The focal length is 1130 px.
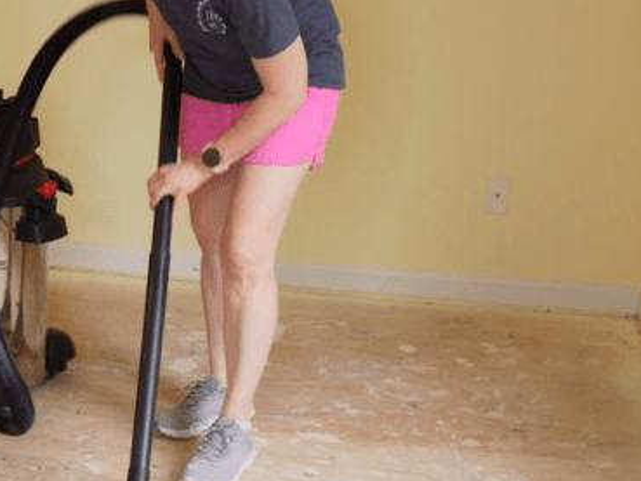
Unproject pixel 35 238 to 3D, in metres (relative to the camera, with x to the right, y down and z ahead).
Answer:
(-0.58, 0.00, 2.27)

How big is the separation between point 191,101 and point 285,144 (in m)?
0.25

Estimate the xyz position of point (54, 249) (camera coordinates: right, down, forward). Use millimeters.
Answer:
(-795, 26, 3347)

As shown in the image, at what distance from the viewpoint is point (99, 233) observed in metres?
3.34

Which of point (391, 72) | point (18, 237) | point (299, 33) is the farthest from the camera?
point (391, 72)

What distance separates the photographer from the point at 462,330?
3.02 meters

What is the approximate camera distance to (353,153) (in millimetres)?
3207

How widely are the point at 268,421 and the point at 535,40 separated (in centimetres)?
136

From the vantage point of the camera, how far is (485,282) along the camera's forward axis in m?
3.26

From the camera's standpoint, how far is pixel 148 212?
10.8 feet

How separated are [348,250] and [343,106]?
16.7 inches

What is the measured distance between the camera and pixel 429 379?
2663 millimetres

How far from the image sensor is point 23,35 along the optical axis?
128 inches

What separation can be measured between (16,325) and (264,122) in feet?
2.96

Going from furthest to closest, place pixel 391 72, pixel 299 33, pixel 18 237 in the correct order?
pixel 391 72, pixel 18 237, pixel 299 33

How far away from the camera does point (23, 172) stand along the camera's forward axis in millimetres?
2300

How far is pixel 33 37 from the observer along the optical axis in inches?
128

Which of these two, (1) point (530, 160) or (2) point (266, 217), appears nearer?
(2) point (266, 217)

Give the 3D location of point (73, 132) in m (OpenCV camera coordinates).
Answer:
(-0.72, -0.32, 3.27)

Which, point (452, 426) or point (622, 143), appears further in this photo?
point (622, 143)

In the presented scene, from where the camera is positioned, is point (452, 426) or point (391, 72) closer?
point (452, 426)

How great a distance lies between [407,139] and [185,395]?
42.6 inches

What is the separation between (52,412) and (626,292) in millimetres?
1679
